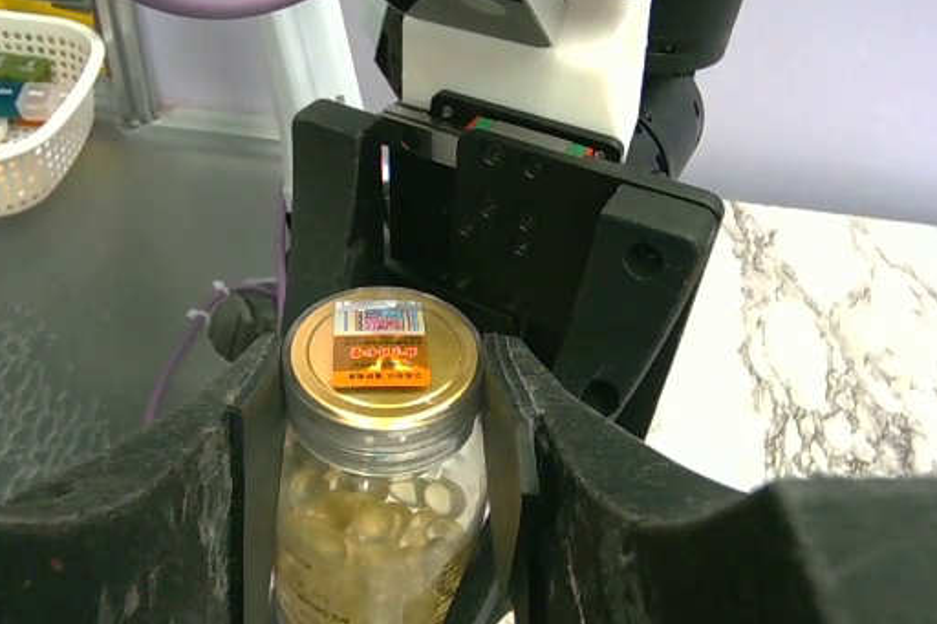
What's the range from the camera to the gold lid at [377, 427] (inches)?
4.9 inches
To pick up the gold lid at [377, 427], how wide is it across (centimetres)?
3.5 centimetres
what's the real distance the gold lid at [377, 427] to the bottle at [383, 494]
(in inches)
0.6 inches
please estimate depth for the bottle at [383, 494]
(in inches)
5.1 inches
